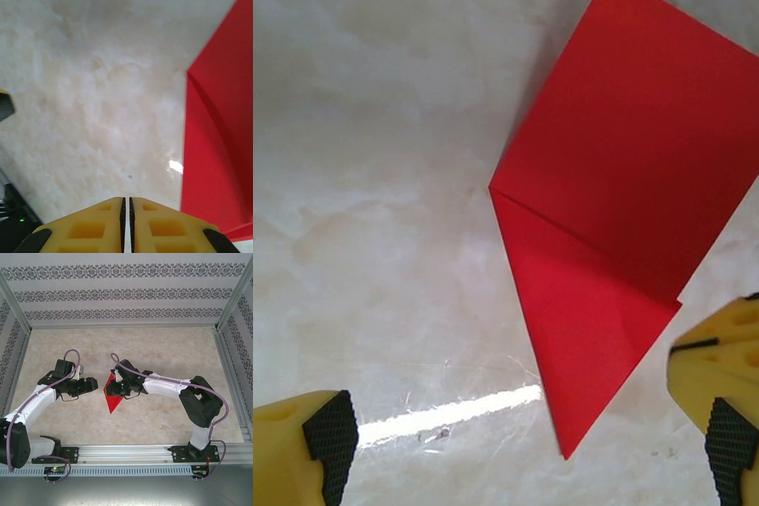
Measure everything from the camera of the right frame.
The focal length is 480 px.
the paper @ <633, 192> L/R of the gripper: right
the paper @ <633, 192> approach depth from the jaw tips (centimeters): 12.5
